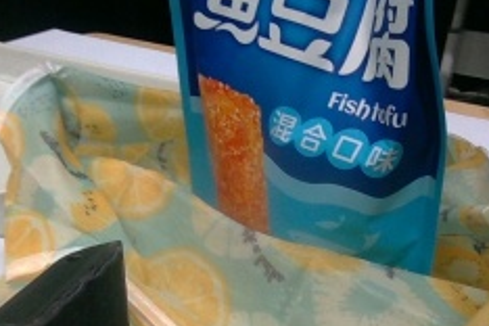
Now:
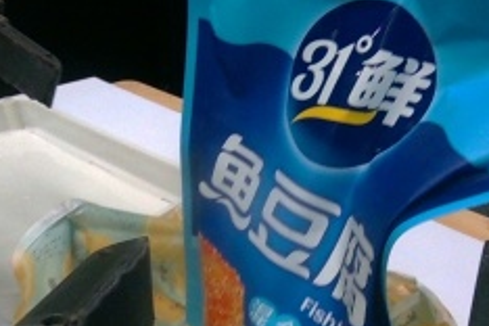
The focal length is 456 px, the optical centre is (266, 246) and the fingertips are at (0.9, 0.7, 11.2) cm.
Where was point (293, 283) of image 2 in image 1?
[317, 78]
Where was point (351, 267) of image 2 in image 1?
[382, 31]
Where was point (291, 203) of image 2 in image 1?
out of view
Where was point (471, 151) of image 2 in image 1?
out of view
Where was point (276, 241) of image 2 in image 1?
[293, 34]
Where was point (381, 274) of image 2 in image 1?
[424, 11]
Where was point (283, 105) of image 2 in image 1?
out of view
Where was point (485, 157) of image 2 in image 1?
out of view
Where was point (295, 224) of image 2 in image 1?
[312, 7]
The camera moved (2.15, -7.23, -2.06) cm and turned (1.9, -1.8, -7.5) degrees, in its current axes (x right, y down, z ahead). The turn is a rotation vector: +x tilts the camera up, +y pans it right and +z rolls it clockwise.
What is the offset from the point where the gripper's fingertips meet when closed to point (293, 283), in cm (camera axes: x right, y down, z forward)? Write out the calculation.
Same point in image 1: (317, 78)
Lens distortion: small
Corrected for the turn = (317, 78) rotated by (-1.9, 1.8, 7.5) degrees = (351, 103)
Disparity in y = 103 - 283 = -180 px
Pixels from centre = 103 - 246 = -143 px
Depth = (focal length · move down - pixels from centre · move ahead) / disparity = (456 · (-7.23) - (-143) · (-2.06)) / (-180) = (-3296.88 - 294.58) / (-180) = -3591.46 / (-180) = 20.0 cm
Right of the camera = (x - centre x) · depth / focal length = (293 - 266) · 20.0 / 456 = 1.2 cm
Down from the camera = (y - centre y) · depth / focal length = (283 - 246) · 20.0 / 456 = 1.6 cm
From the fingertips = (right, down, depth) - fingertips = (1.2, 1.6, 20.0) - (0.9, 0.7, 11.2) = (0.3, 0.9, 8.8) cm
If I closed now, would that point be between the fingertips? no
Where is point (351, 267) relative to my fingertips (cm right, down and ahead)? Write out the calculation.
Same point in image 1: (382, 31)
Lens distortion: small
Corrected for the turn = (382, 31) rotated by (-1.9, 1.8, 7.5) degrees = (422, 65)
Disparity in y = 65 - 267 = -202 px
Pixels from centre = 65 - 246 = -181 px
Depth = (focal length · move down - pixels from centre · move ahead) / disparity = (456 · (-7.23) - (-181) · (-2.06)) / (-202) = (-3296.88 - 372.86) / (-202) = -3669.74 / (-202) = 18.2 cm
Right of the camera = (x - centre x) · depth / focal length = (351 - 266) · 18.2 / 456 = 3.4 cm
Down from the camera = (y - centre y) · depth / focal length = (267 - 246) · 18.2 / 456 = 0.8 cm
From the fingertips = (right, down, depth) - fingertips = (3.4, 0.8, 18.2) - (0.9, 0.7, 11.2) = (2.5, 0.1, 7.0) cm
If I closed now, would that point be between the fingertips? no
